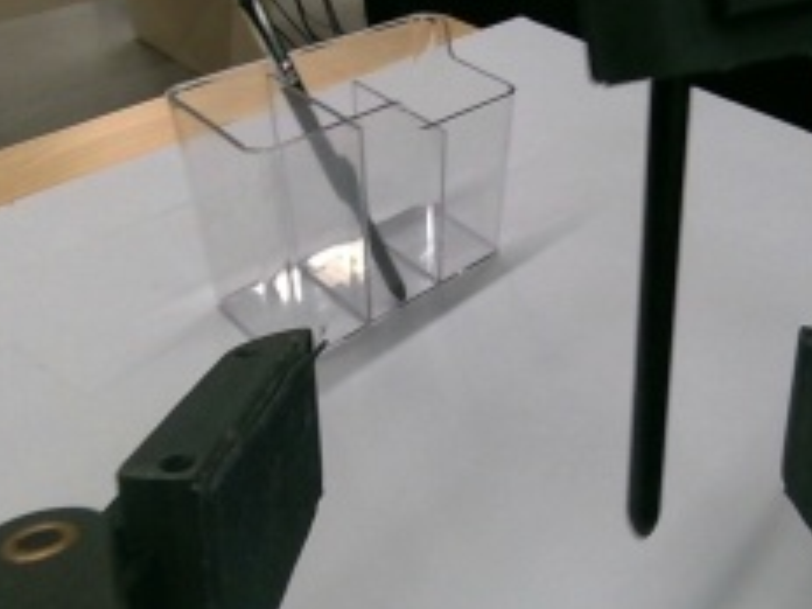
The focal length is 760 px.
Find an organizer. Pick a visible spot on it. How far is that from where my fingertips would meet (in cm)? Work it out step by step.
Where the fingertips would meet: pixel (541, 386), depth ≈ 11.4 cm
Organizer: pixel (344, 173), depth ≈ 27.4 cm
Ahead = object depth − fingertip depth = 27.4 − 11.4 = 16.0 cm
Right of the fingertips ≈ -5.7 cm
Down from the fingertips ≈ -6.6 cm
Total distance = √(ahead² + right² + down²) = √(16.0² + (-5.7)² + (-6.6)²) = 18.2 cm
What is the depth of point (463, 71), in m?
0.340
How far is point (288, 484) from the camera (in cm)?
8.8
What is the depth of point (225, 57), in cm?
170.5
